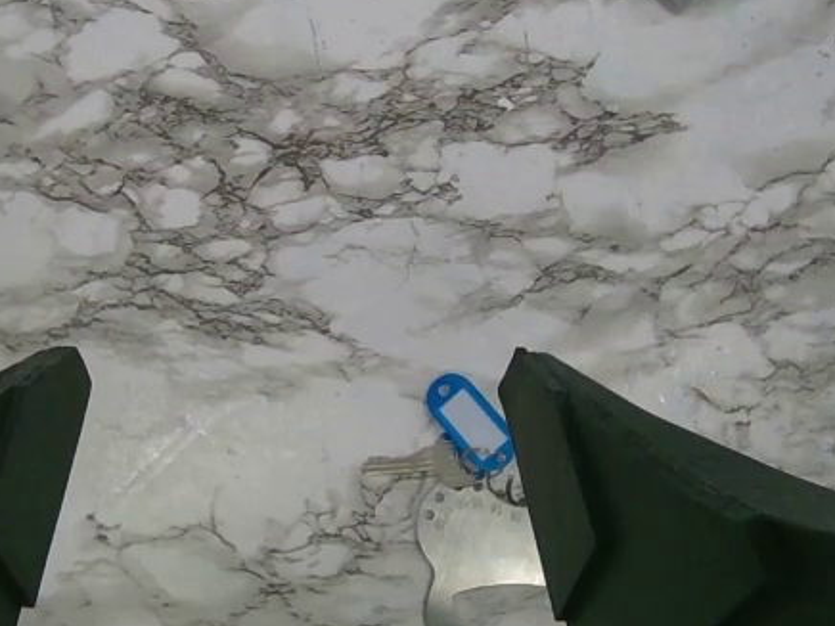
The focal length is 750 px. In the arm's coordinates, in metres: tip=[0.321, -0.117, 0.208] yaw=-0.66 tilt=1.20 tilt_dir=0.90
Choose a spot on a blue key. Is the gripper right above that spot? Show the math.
Blue key: pixel (477, 427)
Where the gripper would land: (308, 456)
Error right in the picture ≈ 0.073 m
Error up in the picture ≈ 0.010 m
Picture right, in the arm's axes = (cos(yaw), sin(yaw)) = (cos(-0.66), sin(-0.66)) = (0.790, -0.613)
Picture up, in the arm's axes = (-sin(yaw), cos(yaw)) = (0.613, 0.790)
Move = error right × picture right + error up × picture up = 0.073 × (0.790, -0.613) + 0.010 × (0.613, 0.790) = (0.064, -0.037) m
New position = tip + move = (0.321, -0.117) + (0.064, -0.037) = (0.385, -0.154) m
Distance to move = √(0.064² + (-0.037)²) = 0.074 m
Lined up (within 0.02 m)? 0.074 ≥ 0.02, so no
